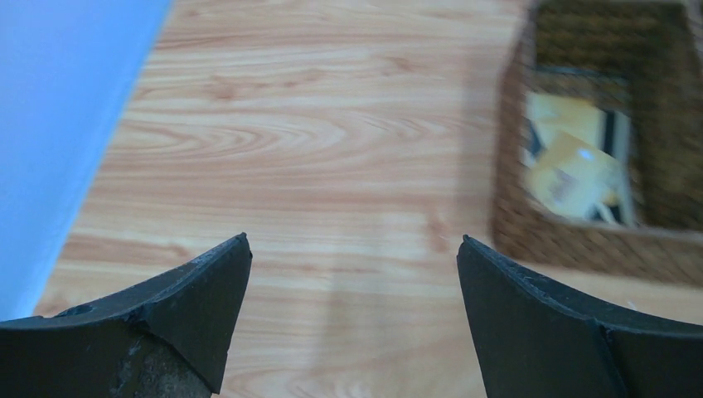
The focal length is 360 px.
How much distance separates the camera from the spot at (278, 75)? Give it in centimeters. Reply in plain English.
The z-distance from the camera to the spot at (278, 75) is 37.1 cm.
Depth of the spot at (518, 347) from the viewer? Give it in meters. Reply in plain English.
The range from the camera to the spot at (518, 347) is 0.095 m.
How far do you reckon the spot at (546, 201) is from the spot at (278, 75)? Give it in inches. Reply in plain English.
The real-world distance between the spot at (546, 201) and the spot at (278, 75) is approximately 11.0 in.
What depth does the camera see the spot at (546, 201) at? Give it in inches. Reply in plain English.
In camera coordinates, the spot at (546, 201) has a depth of 10.7 in.
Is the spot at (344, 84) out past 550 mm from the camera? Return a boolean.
False
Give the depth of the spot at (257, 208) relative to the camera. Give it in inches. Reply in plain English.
Looking through the camera, the spot at (257, 208) is about 12.1 in away.
